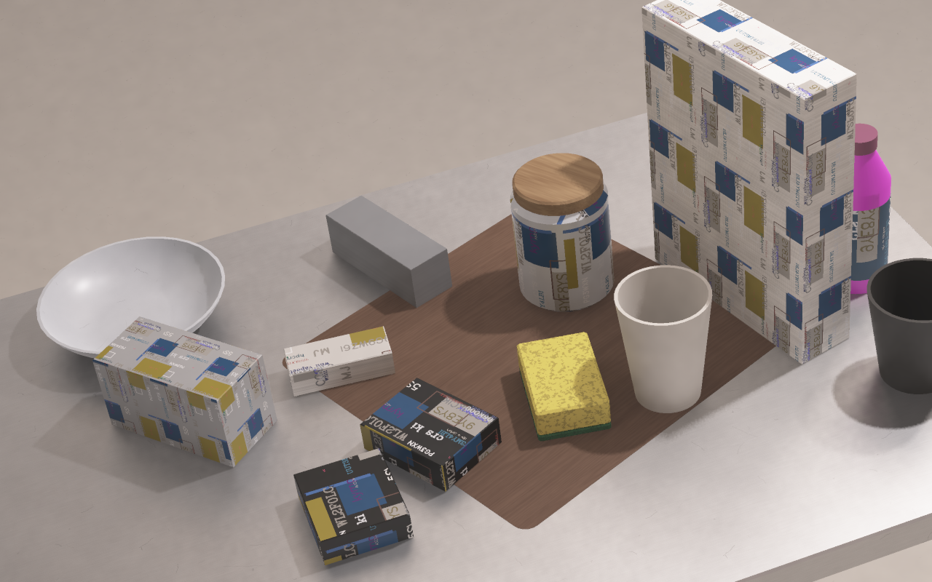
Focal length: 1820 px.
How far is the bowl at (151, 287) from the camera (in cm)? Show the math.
Real size: about 17.4 cm
Edges: (37, 317), (223, 270)
Size in the image = sqrt((223 - 37)^2 + (317 - 270)^2) = 192 px
Distance = focal length * real size / size in the image = 1820 * 17.4 / 192 = 164.9 cm
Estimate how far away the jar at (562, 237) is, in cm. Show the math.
Real size: about 14.1 cm
Edges: (555, 153), (569, 310)
Size in the image = sqrt((569 - 555)^2 + (310 - 153)^2) = 158 px
Distance = focal length * real size / size in the image = 1820 * 14.1 / 158 = 162.4 cm
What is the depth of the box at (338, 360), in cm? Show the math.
Real size: about 9.1 cm
Edges: (288, 372), (390, 349)
Size in the image = sqrt((390 - 288)^2 + (372 - 349)^2) = 105 px
Distance = focal length * real size / size in the image = 1820 * 9.1 / 105 = 157.7 cm
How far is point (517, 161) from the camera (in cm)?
183.9
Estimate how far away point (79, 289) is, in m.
1.72
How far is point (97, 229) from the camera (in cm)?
318.5
